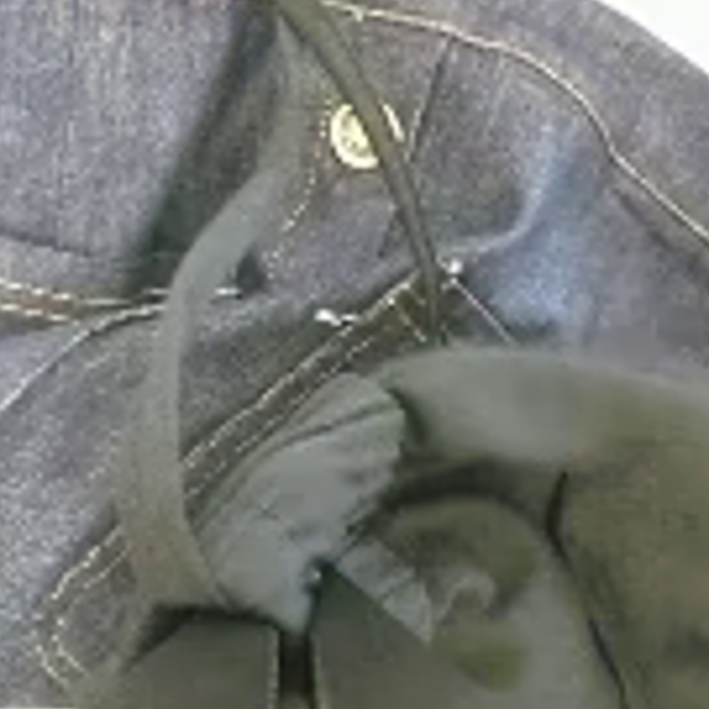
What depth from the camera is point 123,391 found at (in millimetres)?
321

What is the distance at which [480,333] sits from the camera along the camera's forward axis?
329mm

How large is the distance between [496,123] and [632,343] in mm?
74

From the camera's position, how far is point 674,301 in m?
0.363

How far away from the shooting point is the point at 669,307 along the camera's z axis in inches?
14.28

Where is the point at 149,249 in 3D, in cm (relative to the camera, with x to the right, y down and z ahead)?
(-5.5, -2.8, 33.8)

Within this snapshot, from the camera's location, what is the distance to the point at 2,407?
31.7 cm

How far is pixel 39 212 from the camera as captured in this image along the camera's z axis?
1.090ft

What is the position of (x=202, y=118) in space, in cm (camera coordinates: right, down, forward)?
(-4.1, -6.3, 33.6)

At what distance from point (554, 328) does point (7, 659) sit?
0.171 meters

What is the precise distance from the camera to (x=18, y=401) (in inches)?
12.48

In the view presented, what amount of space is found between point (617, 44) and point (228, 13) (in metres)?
0.108

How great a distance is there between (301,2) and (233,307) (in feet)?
0.278

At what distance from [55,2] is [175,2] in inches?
1.25

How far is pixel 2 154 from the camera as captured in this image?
330 millimetres

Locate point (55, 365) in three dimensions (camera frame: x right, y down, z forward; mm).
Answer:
(-76, 3, 316)

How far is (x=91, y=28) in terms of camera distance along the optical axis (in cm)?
33.1

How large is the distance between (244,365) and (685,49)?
154 mm
